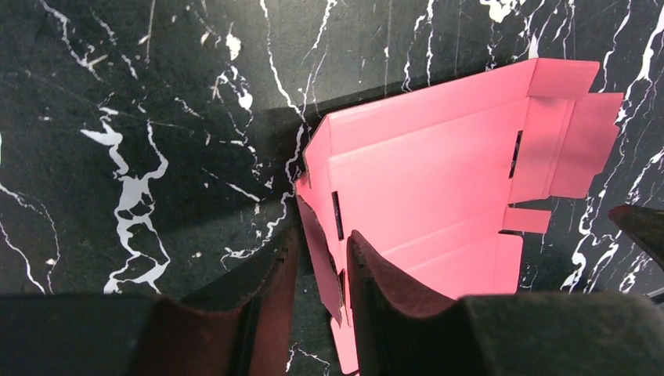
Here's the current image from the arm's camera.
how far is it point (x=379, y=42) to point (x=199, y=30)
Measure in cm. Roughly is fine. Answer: 8 centimeters
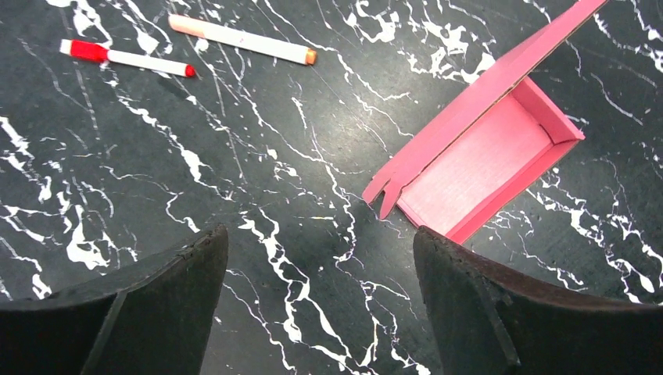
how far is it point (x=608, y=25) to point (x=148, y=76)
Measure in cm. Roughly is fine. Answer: 37 centimeters
